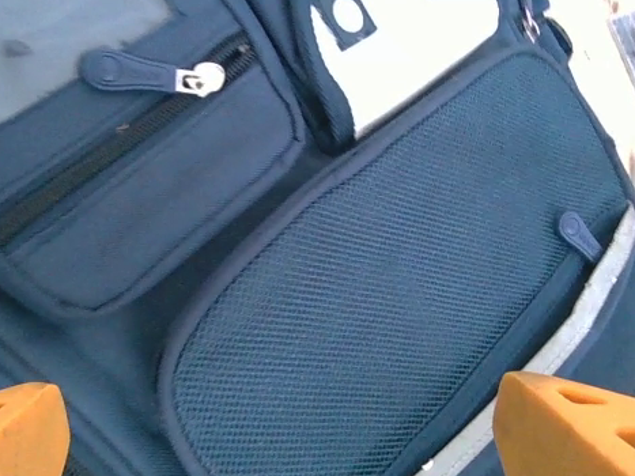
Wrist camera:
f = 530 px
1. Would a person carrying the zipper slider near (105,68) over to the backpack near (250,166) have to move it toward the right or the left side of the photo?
right
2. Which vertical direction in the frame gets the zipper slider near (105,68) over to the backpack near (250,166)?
down
